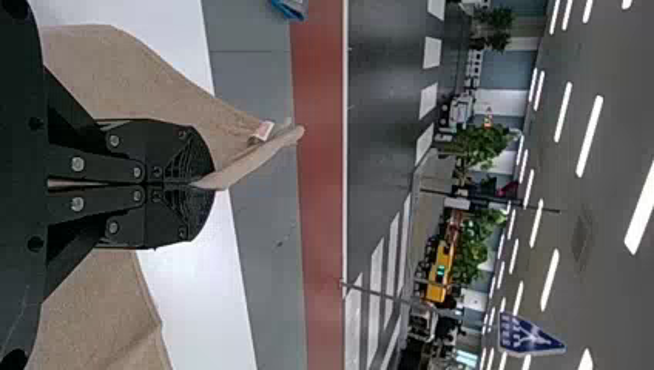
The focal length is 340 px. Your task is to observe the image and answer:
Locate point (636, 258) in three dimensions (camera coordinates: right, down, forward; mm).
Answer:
(2932, 709, 3140)

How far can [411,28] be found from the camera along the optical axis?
472.1 cm

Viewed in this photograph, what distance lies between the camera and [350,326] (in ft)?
13.330

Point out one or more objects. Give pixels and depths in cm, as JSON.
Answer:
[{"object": "lifted towel", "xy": [168, 85], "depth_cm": 40.8}]

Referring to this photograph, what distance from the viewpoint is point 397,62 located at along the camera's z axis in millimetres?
4325

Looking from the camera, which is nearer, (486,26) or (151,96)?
(151,96)

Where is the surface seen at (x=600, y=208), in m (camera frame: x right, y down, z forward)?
(3.460, 0.320, 4.180)

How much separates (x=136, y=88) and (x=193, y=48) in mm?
103

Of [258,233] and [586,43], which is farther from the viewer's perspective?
[586,43]

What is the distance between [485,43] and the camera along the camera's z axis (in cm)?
1190.3

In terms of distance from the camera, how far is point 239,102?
1.768 m

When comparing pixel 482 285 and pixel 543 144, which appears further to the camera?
pixel 482 285

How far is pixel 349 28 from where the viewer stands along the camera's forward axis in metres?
2.849

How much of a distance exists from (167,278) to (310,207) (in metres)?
2.291

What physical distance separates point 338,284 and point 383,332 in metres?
2.766

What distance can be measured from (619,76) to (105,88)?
5.842 m

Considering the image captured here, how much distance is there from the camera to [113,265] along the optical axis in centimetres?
37.4

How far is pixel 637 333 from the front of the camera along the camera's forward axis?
9.641 feet
